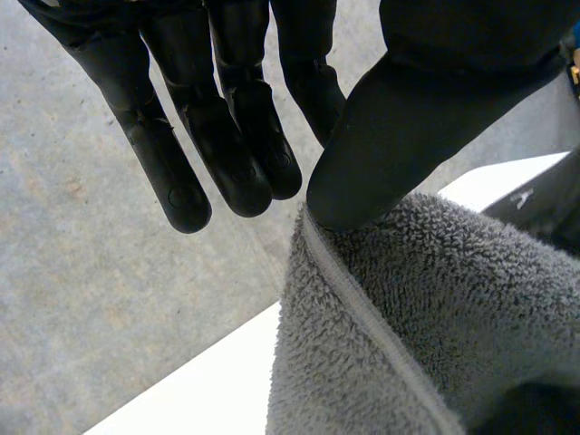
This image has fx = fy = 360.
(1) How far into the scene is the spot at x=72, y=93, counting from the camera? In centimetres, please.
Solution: 65.9 cm.
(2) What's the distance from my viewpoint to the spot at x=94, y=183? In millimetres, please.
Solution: 672 mm.
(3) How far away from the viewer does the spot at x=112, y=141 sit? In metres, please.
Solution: 0.683 m.
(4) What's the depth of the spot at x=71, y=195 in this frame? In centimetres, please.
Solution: 65.8 cm.
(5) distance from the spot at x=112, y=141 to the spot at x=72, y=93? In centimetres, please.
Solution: 11.0 cm.
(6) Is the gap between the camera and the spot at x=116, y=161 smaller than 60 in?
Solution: Yes.
